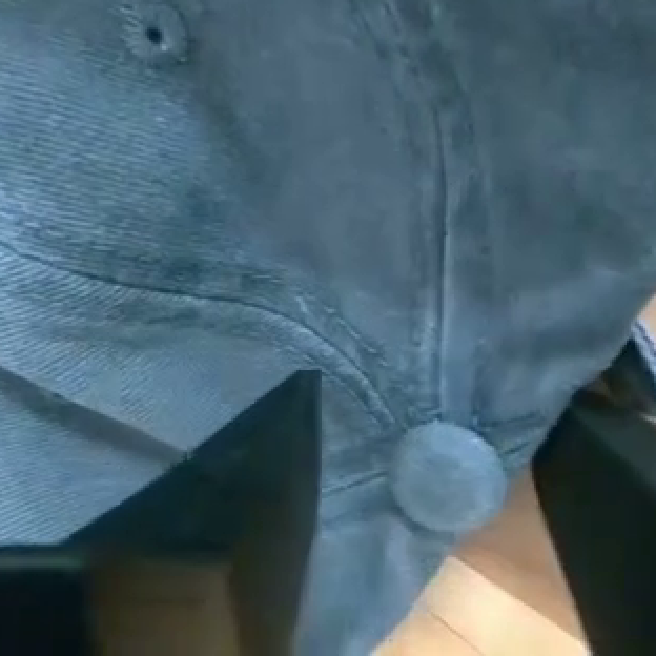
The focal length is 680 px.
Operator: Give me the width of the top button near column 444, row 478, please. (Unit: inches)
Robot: Somewhere near 0.7 in.
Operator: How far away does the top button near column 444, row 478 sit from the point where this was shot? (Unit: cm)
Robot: Around 9.6 cm.
